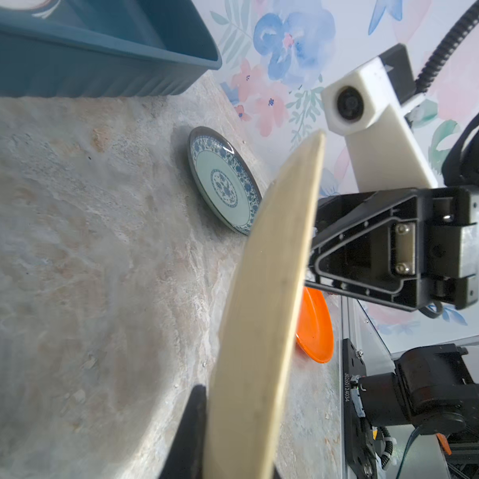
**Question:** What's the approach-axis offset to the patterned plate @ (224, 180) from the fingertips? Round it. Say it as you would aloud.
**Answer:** thirty centimetres

